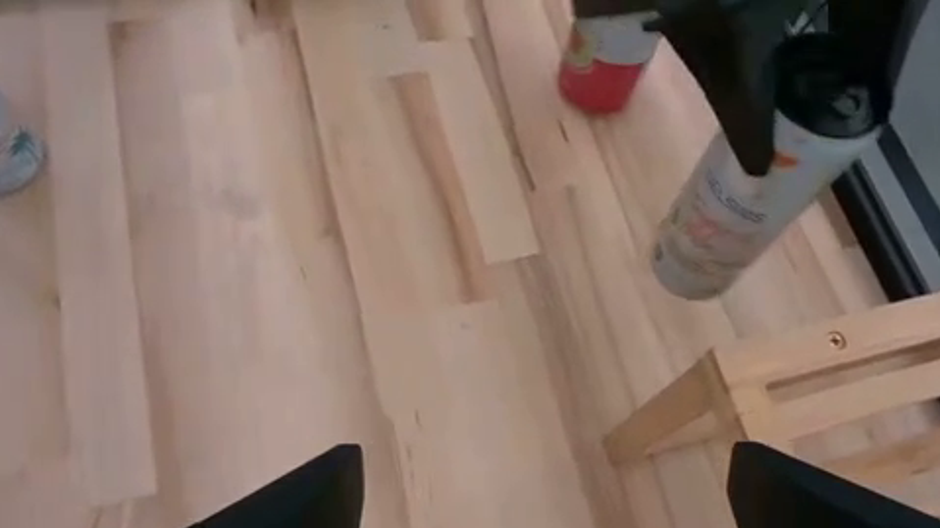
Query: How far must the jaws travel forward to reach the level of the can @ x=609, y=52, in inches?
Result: About 15.5 inches
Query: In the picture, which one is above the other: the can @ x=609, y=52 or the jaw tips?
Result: The can @ x=609, y=52
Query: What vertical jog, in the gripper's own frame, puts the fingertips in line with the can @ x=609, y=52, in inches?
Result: 3.9 inches up
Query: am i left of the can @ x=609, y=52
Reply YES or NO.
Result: YES
